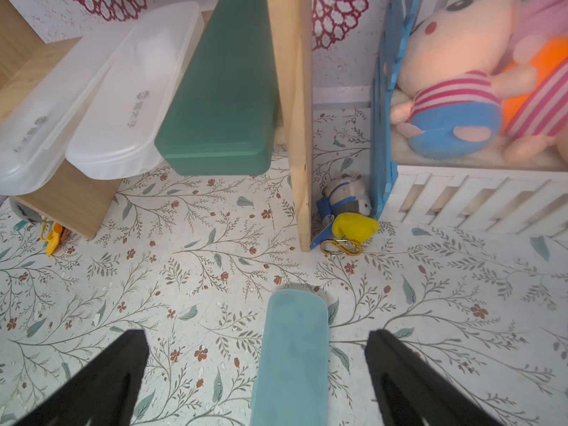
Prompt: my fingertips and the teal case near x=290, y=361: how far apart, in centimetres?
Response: Around 21.0 cm, I'd say.

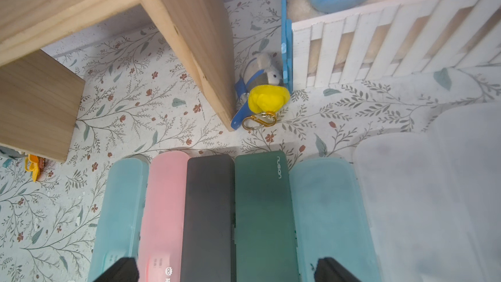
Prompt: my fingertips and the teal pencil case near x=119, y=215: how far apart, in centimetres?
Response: Around 28.7 cm, I'd say.

